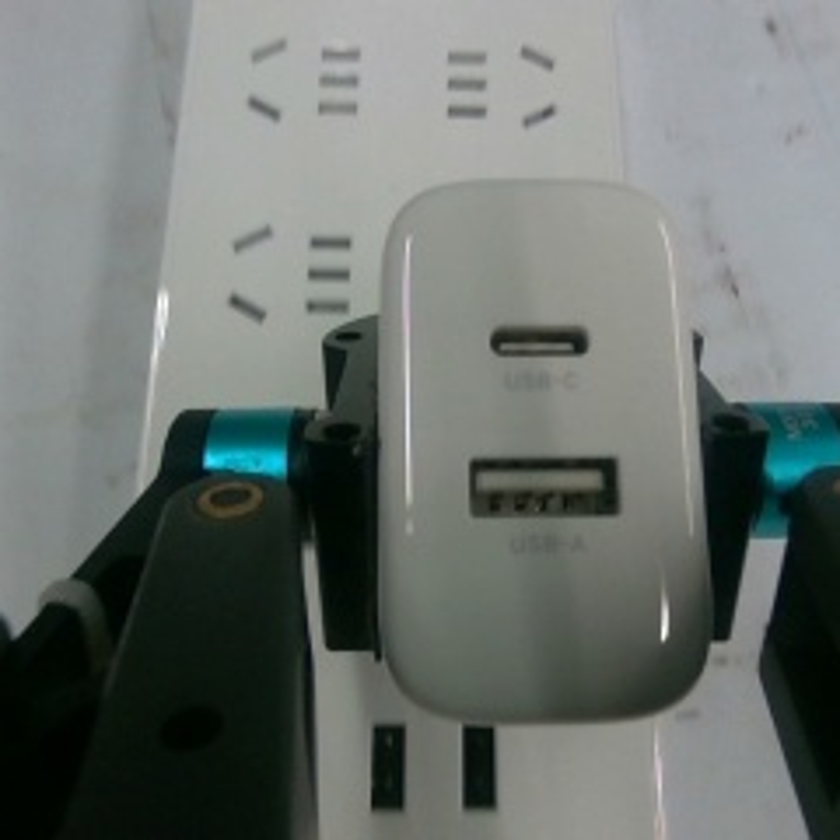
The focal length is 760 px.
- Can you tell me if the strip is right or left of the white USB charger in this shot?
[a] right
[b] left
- b
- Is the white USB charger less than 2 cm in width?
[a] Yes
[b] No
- b
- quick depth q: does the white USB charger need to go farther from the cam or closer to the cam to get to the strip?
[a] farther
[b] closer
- a
